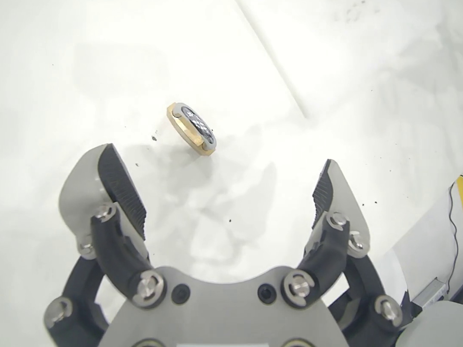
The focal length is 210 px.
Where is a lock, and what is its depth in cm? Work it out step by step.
Location: (191, 130)
Edge pixels: (169, 105), (214, 150)
Size in the image = sqrt((214 - 169)**2 + (150 - 105)**2) = 64 px
Real size ~ 4.6 cm
Depth = focal length * real size / size in the image = 210 * 4.6 / 64 = 15.1 cm
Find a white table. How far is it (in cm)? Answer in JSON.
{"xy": [90, 11], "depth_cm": 15.4}
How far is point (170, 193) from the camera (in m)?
0.175
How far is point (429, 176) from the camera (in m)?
0.273
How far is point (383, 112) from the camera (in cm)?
24.1
